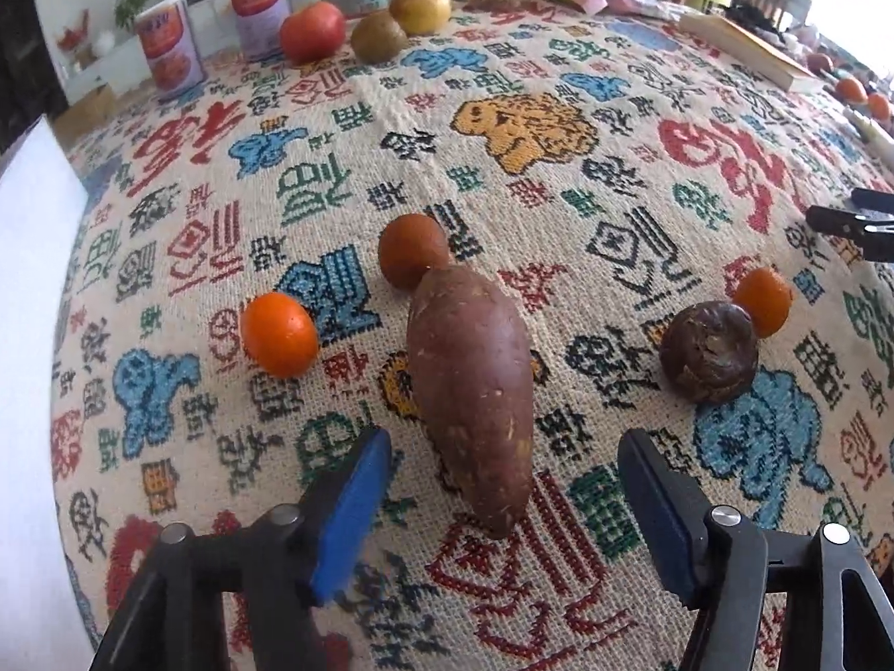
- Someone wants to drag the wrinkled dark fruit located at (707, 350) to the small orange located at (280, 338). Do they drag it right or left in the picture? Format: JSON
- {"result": "left"}
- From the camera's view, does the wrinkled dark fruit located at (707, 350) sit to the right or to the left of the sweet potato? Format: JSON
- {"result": "right"}
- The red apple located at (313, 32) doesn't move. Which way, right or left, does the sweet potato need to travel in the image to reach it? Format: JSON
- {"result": "left"}
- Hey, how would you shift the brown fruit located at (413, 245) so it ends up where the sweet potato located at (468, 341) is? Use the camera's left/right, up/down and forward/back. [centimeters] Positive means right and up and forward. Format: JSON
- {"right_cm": 2.4, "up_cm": -3.5, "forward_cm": -3.8}
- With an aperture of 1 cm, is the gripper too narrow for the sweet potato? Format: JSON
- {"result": true}
